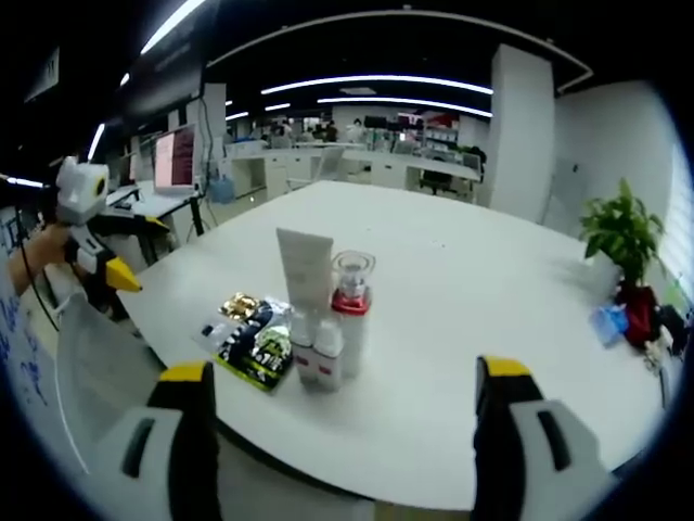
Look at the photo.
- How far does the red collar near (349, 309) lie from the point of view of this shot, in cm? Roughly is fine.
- 21 centimeters
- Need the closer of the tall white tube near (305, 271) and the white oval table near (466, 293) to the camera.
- The tall white tube
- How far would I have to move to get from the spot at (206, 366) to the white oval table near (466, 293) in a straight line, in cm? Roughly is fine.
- 46 centimeters
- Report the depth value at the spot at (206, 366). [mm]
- 87 millimeters
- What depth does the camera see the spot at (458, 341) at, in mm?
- 313 millimeters
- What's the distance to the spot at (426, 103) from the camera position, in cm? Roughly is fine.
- 407 centimeters
